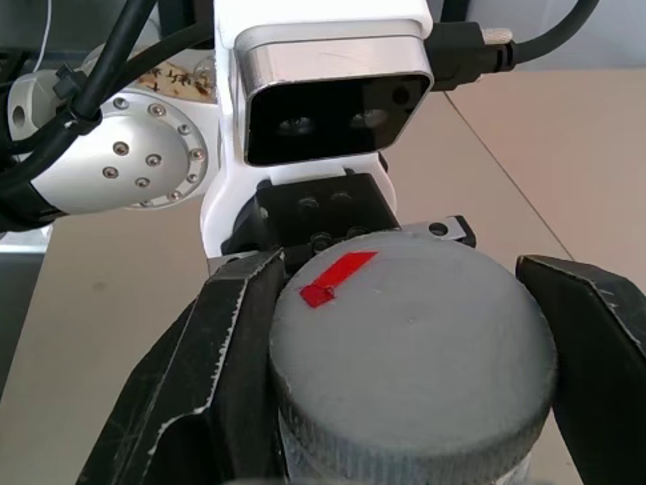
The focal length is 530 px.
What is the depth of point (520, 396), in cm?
7.5
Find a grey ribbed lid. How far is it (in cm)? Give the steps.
Pixel: (409, 363)
Edges: (271, 332), (552, 399)
Span in the image = √((552 - 271)² + (399 - 332)²) = 289 px
Actual span ≈ 4.4 cm
Distance = focal length · actual span / span in the image = 530 · 4.4 / 289 = 8.1 cm
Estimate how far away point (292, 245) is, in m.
0.135
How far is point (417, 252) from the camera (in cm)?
10.1
